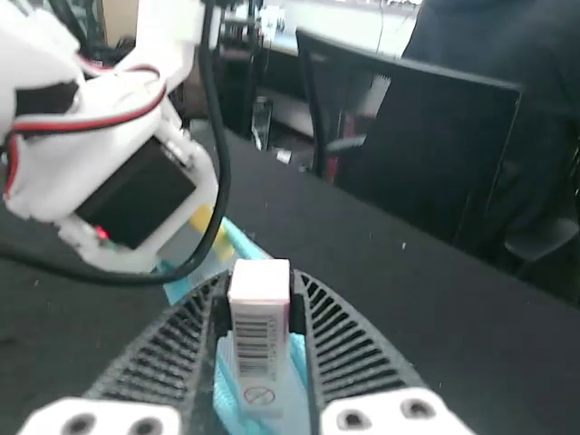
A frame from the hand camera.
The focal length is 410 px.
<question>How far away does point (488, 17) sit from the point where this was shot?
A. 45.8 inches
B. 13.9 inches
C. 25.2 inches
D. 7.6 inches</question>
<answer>C.</answer>
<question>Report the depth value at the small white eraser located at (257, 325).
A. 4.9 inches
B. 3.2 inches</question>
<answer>A.</answer>
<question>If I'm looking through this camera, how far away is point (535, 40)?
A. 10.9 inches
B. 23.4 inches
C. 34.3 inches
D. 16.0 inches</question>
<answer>B.</answer>
